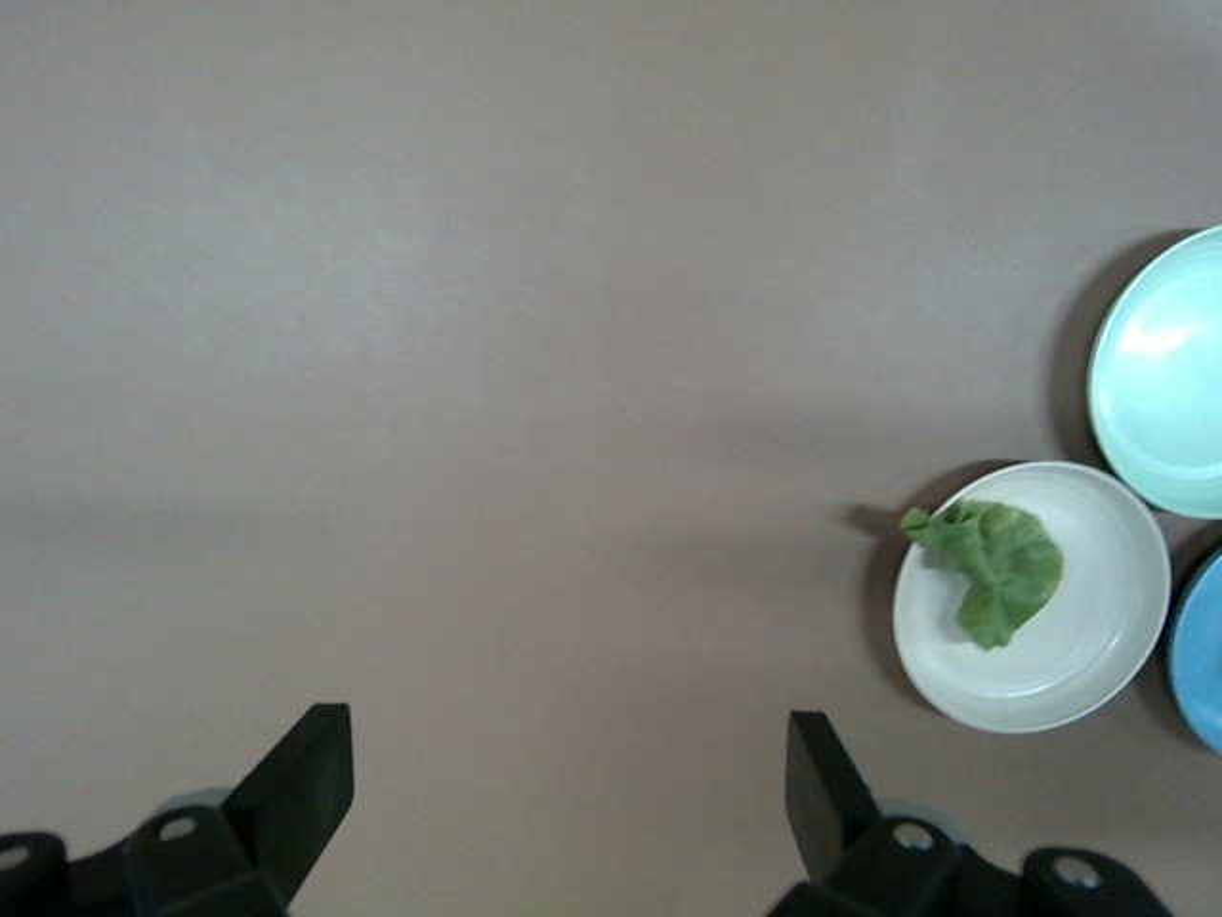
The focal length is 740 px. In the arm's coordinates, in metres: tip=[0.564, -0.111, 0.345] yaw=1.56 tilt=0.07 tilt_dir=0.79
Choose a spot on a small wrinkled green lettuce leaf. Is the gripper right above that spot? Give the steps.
Small wrinkled green lettuce leaf: pixel (990, 543)
Going straight down, the gripper lands at: (577, 489)
Error right in the picture ≈ 0.281 m
Error up in the picture ≈ -0.042 m
Picture right, in the arm's axes = (cos(yaw), sin(yaw)) = (cos(1.56), sin(1.56)) = (0.011, 1.000)
Picture up, in the arm's axes = (-sin(yaw), cos(yaw)) = (-1.000, 0.011)
Move = error right × picture right + error up × picture up = 0.281 × (0.011, 1.000) + (-0.042) × (-1.000, 0.011) = (0.045, 0.281) m
New position = tip + move = (0.564, -0.111) + (0.045, 0.281) = (0.609, 0.170) m
Distance to move = √(0.045² + 0.281²) = 0.285 m
Lined up (within 0.02 m)? 0.285 ≥ 0.02, so no
